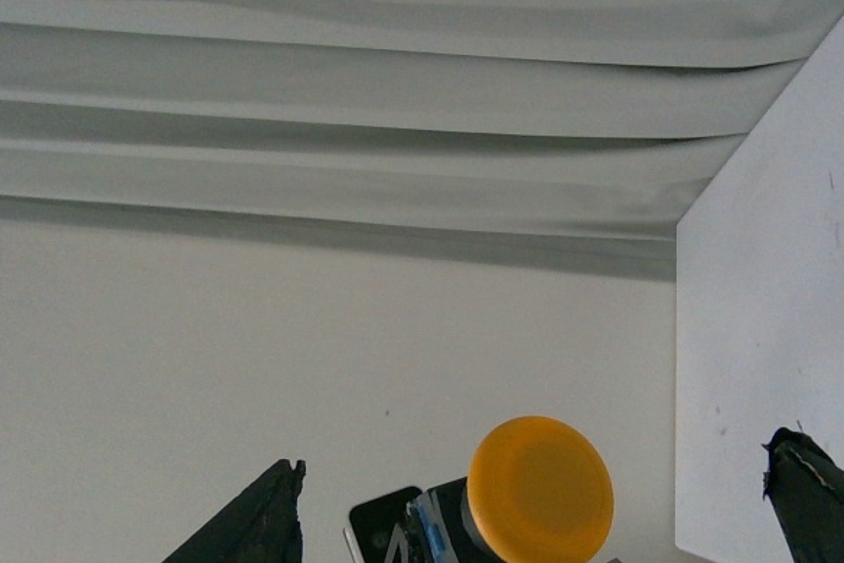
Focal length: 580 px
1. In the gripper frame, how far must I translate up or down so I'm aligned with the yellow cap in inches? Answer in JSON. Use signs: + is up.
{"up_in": -1.3}
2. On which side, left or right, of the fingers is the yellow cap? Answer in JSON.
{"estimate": "right"}
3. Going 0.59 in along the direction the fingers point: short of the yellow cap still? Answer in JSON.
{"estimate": true}
